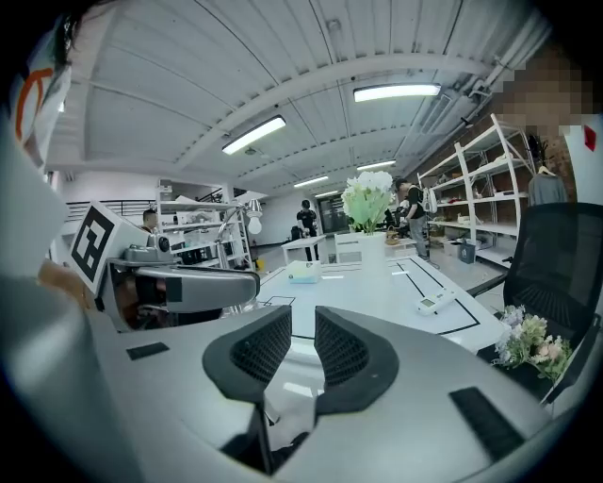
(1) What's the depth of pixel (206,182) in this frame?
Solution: 10.3 ft.
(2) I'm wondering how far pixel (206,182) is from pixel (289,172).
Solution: 8.2 ft.
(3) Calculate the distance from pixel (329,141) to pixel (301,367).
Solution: 12.4 ft.
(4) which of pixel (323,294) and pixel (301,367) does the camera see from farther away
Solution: Pixel (323,294).
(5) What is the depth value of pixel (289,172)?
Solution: 14.3 ft.
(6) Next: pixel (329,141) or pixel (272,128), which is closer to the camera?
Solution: Pixel (272,128).
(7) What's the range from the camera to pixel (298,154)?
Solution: 10.9 ft.
